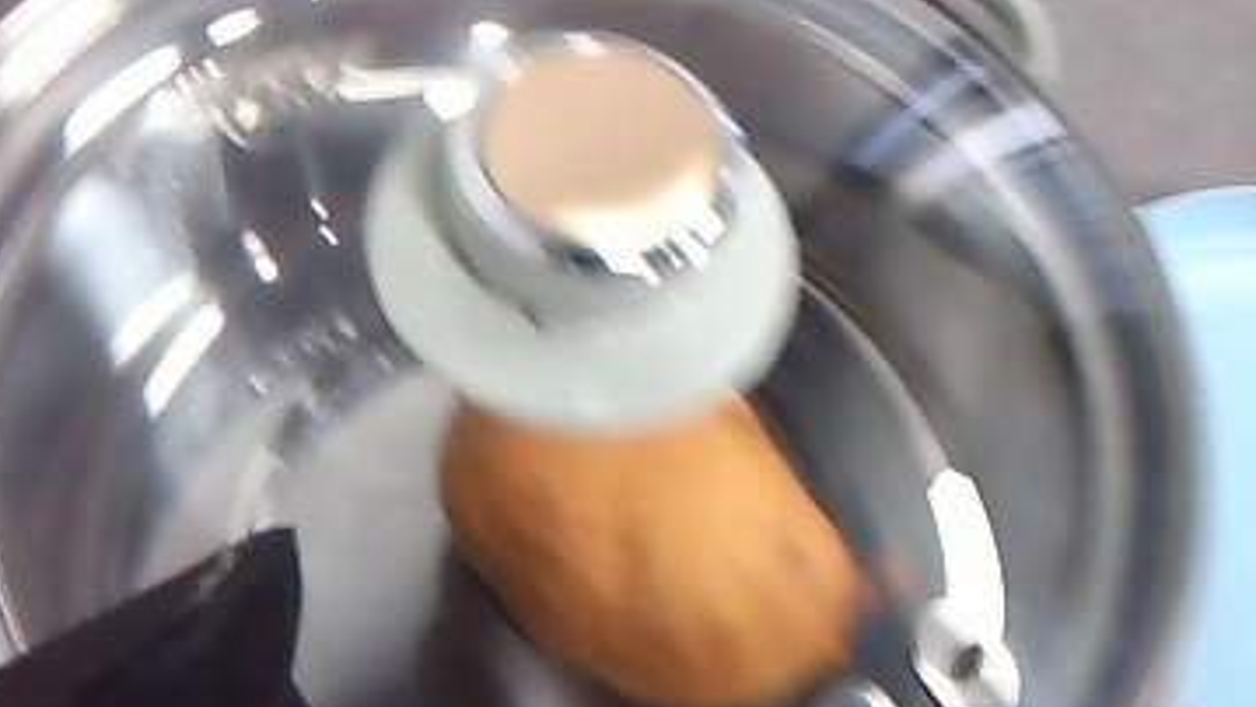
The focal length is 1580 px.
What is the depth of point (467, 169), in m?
0.25
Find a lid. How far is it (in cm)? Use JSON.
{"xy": [110, 351], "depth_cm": 30.9}
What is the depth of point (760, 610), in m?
0.32
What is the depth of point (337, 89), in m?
0.34
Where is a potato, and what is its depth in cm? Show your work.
Position in the image: (662, 561)
Edge pixels: (476, 566), (847, 552)
Span in the image = √((847 − 476)² + (566 − 552)²) = 371 px
Physical span ≈ 7.8 cm
Distance = focal length × physical span ÷ span in the image = 1580 × 7.8 ÷ 371 = 33.2 cm
